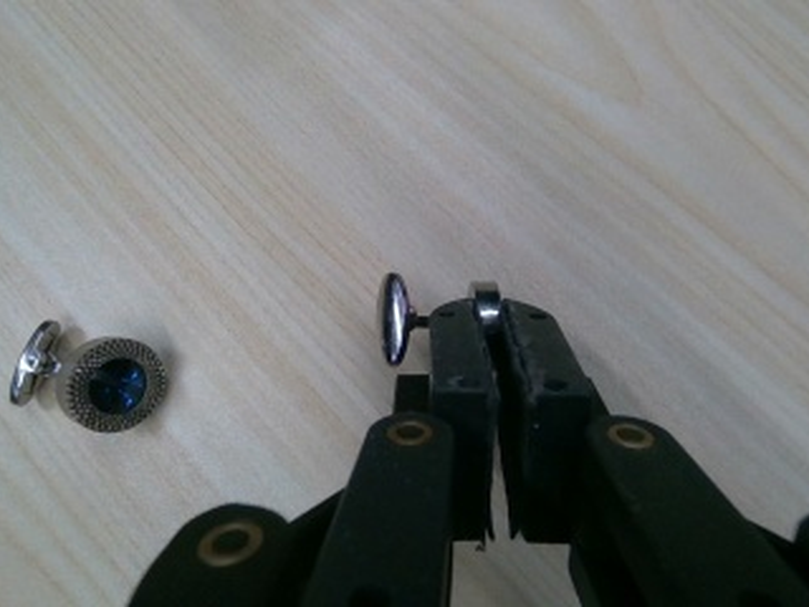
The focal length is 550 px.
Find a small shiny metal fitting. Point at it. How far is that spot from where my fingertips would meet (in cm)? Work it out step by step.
Where the fingertips would meet: at (475, 335), depth: about 11.2 cm
Small shiny metal fitting: at (109, 375), depth: about 10.6 cm
Forward = object depth - fingertip depth = 10.6 - 11.2 = -0.6 cm
Right of the fingertips: about -7.1 cm
Down from the fingertips: about 0.7 cm
Total distance = sqrt(forward^2 + right^2 + down^2) = sqrt((-0.6)^2 + (-7.1)^2 + 0.7^2) = 7.2 cm
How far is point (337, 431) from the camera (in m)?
0.115
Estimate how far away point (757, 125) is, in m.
0.136
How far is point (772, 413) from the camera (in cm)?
12.0
